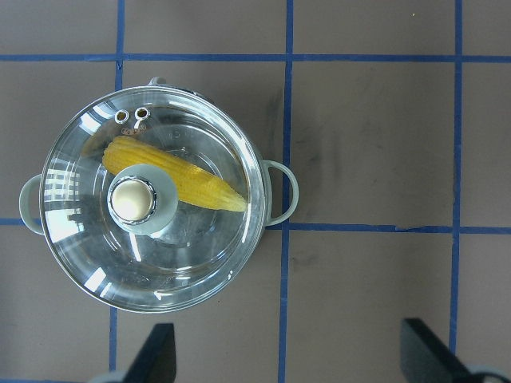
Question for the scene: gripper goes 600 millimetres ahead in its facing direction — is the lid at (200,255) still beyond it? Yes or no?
No.
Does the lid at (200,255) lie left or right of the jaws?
Left.
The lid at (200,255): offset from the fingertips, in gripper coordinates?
Left 87 millimetres, down 55 millimetres, forward 316 millimetres.
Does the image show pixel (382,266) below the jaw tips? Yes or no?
No.
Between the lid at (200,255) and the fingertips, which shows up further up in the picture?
The lid at (200,255).
